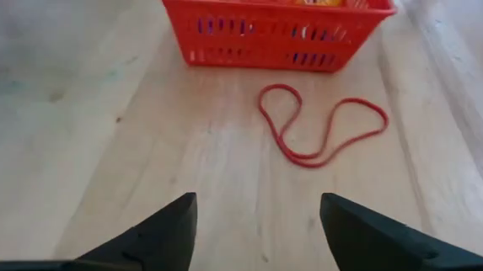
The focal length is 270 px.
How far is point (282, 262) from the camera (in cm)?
13.5
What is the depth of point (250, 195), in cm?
15.5
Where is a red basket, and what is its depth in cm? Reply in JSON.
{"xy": [269, 34], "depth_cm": 18.5}
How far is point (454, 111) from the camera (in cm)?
20.8
